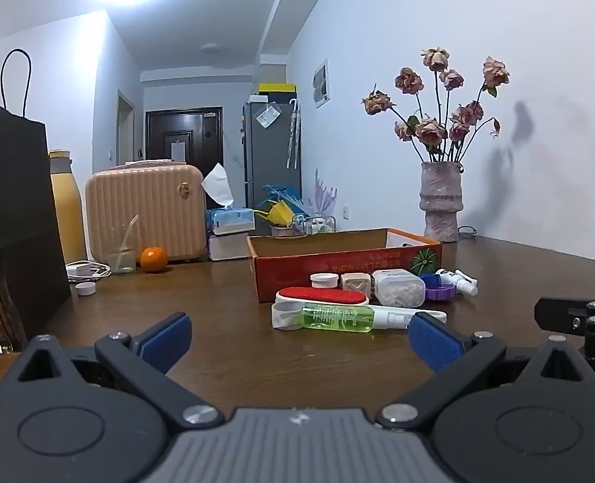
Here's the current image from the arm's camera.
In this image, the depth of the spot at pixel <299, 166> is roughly 343.2 cm.
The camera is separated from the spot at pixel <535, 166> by 78.2 cm.
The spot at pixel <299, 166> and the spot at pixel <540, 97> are 282.4 cm apart.
